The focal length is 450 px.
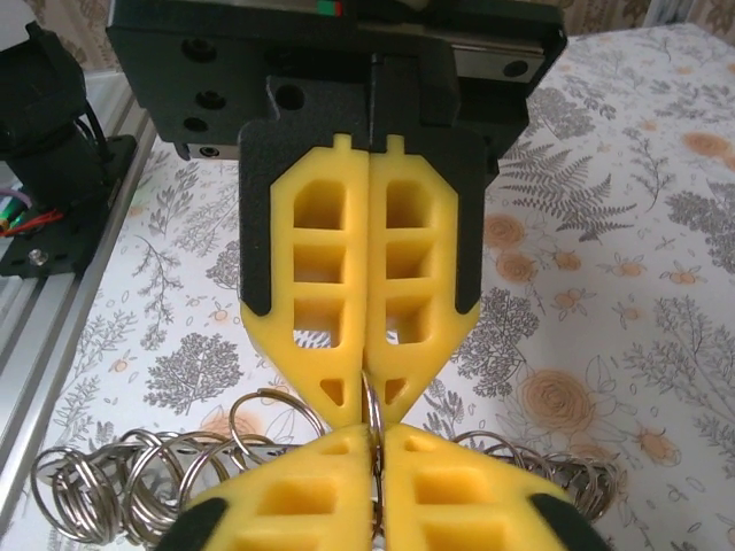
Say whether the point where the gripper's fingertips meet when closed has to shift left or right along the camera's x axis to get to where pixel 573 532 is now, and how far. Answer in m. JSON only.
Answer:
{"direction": "right", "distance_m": 0.024}

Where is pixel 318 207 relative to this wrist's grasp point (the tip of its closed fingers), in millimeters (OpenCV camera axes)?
(-13, -51, 5)

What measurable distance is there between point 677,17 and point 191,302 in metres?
0.780

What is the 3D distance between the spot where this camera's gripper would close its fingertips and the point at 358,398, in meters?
0.010

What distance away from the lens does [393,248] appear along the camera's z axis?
0.097 metres

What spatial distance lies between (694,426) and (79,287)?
1.417ft

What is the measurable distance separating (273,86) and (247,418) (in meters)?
0.220

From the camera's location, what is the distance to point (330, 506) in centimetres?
7.1

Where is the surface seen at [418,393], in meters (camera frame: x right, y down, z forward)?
(0.011, 0.026, 0.099)

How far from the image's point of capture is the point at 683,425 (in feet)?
0.813

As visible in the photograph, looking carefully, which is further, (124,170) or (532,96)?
(532,96)

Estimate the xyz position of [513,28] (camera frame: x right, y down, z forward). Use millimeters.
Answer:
(35, -61, 109)

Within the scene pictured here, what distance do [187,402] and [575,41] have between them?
2.091ft

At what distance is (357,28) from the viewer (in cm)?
9.6

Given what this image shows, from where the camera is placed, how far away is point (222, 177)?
43.9 cm

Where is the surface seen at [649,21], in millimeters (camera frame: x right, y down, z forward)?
(425, -387, 676)

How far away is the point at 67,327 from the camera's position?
0.326m

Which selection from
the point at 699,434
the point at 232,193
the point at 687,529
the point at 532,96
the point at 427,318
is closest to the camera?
the point at 427,318

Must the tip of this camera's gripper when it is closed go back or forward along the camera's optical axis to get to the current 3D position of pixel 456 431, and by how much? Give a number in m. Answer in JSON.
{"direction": "forward", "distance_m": 0.162}

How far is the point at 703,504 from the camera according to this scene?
0.221 m

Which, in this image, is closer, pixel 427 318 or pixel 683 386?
pixel 427 318

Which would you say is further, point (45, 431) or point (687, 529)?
point (45, 431)

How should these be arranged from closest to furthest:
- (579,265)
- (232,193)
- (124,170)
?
1. (579,265)
2. (232,193)
3. (124,170)

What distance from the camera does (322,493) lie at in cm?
7.1

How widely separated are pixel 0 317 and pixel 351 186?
37.4 centimetres

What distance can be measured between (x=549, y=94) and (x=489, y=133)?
1.434 feet

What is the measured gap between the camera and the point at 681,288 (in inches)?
12.22
